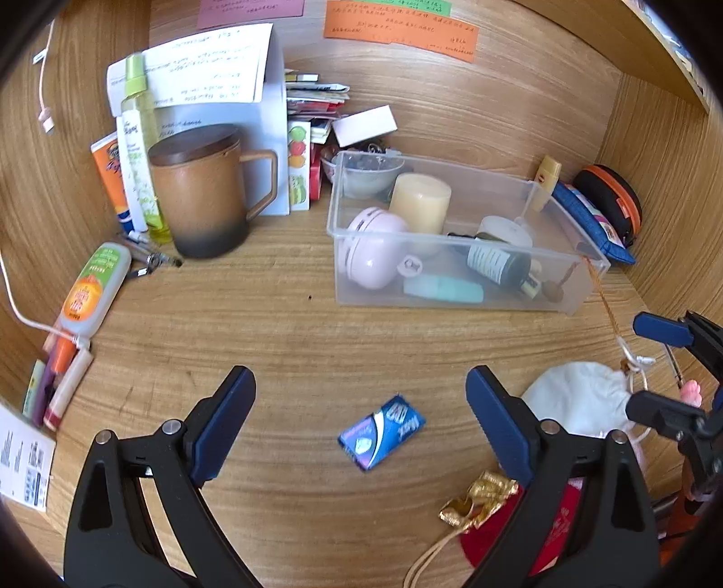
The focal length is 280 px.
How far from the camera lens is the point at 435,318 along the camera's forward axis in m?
0.224

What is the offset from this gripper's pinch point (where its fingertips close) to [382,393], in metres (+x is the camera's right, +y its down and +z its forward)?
(0.014, 0.031, 0.044)

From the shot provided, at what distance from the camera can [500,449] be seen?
73 mm

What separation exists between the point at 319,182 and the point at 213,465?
0.310 metres

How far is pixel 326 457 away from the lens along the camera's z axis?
14.1 cm

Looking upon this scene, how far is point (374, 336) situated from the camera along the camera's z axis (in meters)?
0.205

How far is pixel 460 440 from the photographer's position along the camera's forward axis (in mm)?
154

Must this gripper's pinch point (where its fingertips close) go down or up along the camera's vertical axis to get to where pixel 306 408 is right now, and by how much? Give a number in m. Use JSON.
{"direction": "down", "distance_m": 0.038}

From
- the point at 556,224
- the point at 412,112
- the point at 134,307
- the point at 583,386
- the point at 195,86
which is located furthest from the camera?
the point at 412,112

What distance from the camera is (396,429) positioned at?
0.493ft

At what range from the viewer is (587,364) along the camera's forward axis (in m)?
0.128

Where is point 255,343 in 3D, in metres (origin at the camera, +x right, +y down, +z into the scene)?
(-0.077, 0.037, 0.190)

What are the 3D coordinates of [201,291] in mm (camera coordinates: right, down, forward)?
(-141, -2, 217)

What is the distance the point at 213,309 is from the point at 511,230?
30.8 centimetres

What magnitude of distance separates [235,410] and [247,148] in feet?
0.835

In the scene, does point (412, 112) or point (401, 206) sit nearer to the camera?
point (401, 206)

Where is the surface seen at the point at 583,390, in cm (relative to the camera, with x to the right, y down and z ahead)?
(13.3, 5.8, 11.9)

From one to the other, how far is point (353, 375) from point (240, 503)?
0.113m

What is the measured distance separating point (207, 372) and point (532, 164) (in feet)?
1.787

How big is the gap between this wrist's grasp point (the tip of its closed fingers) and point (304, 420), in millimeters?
61

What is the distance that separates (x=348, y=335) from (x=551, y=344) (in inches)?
7.39

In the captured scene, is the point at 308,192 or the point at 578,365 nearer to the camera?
the point at 578,365

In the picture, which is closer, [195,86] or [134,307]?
[195,86]

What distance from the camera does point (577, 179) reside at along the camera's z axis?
0.361 m

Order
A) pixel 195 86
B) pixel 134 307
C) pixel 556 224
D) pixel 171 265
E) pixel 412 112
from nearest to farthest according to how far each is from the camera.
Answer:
pixel 195 86 → pixel 134 307 → pixel 171 265 → pixel 556 224 → pixel 412 112

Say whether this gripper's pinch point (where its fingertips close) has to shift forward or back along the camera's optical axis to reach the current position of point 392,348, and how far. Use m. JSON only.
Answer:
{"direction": "forward", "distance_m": 0.069}

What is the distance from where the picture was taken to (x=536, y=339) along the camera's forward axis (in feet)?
0.708
